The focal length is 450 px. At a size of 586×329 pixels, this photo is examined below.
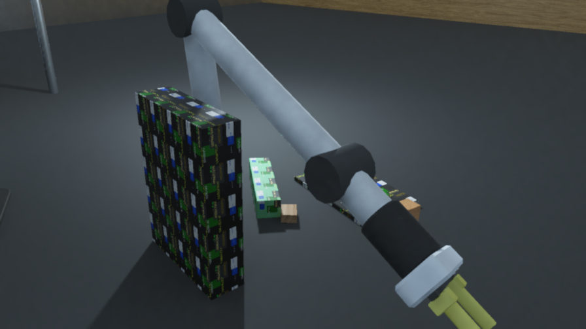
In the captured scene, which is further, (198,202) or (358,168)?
(198,202)

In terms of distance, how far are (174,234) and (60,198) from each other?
355mm

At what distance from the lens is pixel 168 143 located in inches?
24.59

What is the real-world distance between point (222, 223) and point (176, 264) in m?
0.162

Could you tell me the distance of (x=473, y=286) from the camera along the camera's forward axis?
0.698m

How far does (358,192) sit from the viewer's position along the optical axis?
52.5 cm

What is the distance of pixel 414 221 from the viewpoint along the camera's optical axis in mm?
509

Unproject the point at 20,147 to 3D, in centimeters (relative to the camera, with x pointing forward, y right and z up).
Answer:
(112.2, -67.4, 4.1)

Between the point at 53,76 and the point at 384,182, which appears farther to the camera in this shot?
the point at 53,76

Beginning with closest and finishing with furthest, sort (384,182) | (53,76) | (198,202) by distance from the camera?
1. (198,202)
2. (384,182)
3. (53,76)

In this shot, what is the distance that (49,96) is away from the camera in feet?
4.939

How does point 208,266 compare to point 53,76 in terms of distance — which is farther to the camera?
point 53,76

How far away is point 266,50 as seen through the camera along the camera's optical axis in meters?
2.326

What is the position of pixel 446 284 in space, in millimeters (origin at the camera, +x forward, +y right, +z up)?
(492, 167, -131)

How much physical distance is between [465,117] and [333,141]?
101.2 centimetres

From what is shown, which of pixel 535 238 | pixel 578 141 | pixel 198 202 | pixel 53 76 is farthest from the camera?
pixel 53 76

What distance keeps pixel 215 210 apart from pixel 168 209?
125 mm

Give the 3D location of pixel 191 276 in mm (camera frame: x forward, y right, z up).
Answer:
(685, -153, -169)

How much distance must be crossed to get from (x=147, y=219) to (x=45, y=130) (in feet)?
1.946

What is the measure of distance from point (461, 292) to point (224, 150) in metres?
0.329

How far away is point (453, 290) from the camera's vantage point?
0.525 meters

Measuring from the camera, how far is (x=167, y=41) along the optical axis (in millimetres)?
2474

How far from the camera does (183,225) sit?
25.95 inches
